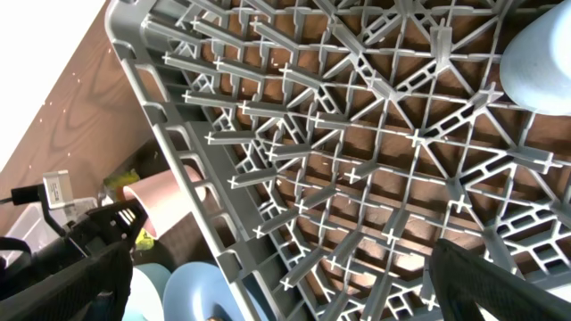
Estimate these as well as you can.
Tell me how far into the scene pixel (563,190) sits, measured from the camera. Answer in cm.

22.7 cm

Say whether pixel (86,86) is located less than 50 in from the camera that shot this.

Yes

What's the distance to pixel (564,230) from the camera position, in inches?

8.9 in

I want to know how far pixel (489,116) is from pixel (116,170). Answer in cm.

55.6 cm

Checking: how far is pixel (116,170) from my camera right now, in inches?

20.6 in

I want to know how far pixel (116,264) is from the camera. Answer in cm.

8.0 cm

